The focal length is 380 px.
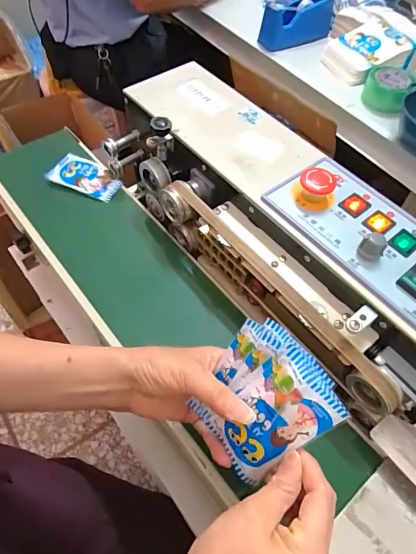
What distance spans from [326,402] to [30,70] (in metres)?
1.941

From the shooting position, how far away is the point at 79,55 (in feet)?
3.676

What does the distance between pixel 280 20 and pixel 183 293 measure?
0.843m

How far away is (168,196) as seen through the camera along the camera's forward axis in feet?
1.575

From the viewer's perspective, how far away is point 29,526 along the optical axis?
0.453m

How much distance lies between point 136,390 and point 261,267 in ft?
0.596

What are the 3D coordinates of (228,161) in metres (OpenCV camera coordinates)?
(0.024, -0.141, 0.469)

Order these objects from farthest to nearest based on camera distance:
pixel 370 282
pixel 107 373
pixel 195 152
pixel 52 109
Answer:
pixel 52 109
pixel 195 152
pixel 370 282
pixel 107 373

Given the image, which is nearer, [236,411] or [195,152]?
[236,411]

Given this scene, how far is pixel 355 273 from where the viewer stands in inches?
15.29

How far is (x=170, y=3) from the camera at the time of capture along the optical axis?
1.101 meters

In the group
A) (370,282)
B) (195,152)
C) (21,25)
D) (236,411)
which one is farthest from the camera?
(21,25)

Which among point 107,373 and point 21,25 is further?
point 21,25

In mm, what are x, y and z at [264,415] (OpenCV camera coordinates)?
(43, 106, 294)

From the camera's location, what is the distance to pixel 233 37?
3.653 feet

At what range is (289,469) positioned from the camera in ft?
0.943

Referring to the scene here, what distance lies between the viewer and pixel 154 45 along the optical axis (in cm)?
122.8

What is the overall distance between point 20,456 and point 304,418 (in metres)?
0.423

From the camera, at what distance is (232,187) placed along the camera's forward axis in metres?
0.461

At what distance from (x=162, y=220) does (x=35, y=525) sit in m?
0.416

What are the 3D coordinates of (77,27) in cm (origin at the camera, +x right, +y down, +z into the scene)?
(-35.4, -67.8, 103.6)

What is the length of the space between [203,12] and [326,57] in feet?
1.353

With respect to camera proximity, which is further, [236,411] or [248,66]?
[248,66]
